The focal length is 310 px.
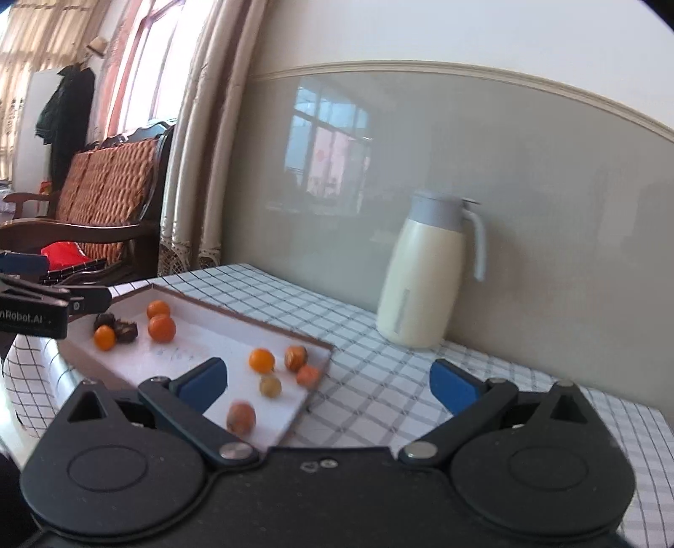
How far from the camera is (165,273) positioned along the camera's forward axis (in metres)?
0.851

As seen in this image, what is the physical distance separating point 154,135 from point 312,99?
0.665m

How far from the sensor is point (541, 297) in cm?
50.7

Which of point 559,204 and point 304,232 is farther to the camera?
point 304,232

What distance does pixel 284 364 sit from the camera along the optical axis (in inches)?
16.92

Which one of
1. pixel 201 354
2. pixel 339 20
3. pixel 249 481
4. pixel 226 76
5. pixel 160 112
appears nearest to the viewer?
pixel 249 481

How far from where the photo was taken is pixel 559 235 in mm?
472

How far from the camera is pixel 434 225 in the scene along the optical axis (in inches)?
19.45

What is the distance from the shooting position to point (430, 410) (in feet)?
1.257

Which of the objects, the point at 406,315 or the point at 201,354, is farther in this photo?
the point at 406,315

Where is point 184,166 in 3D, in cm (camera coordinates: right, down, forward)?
(-40.1, -33.1, 75.0)

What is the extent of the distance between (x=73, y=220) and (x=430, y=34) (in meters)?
1.796

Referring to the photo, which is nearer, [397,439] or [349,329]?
[397,439]

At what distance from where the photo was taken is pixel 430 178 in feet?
1.932

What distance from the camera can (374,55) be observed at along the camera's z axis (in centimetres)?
59.6

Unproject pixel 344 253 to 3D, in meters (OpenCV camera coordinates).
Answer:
(0.031, -0.077, 0.718)

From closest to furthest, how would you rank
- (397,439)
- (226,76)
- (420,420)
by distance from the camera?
(397,439), (420,420), (226,76)

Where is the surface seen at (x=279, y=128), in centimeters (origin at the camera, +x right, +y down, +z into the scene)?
(-13.8, -42.6, 75.9)

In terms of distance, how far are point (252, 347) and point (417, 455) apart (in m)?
0.422

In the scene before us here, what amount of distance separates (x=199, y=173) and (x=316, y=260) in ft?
1.369

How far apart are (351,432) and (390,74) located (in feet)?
2.303

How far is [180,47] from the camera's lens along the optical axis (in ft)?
3.708

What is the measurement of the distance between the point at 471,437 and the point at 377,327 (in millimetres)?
529
